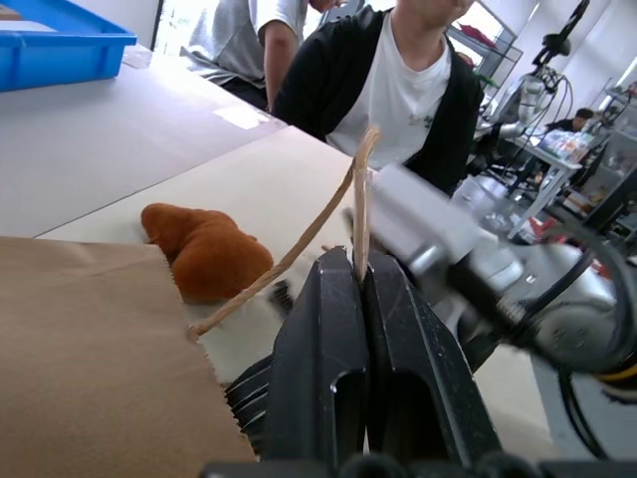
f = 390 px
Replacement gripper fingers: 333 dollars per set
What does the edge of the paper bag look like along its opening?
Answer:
Jagged, zigzag cut
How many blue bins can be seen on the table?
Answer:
There is one blue bin.
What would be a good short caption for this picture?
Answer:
Robot gripper holding a paper bag handle
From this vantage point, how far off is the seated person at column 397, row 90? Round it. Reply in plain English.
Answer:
It's about 0.90 m away.
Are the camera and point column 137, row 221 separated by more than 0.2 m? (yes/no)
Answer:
yes
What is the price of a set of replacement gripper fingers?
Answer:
333 dollars
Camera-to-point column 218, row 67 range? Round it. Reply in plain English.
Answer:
Point column 218, row 67 sits about 1.32 m away.
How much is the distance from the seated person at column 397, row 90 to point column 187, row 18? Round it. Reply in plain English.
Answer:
I get 0.86 m.
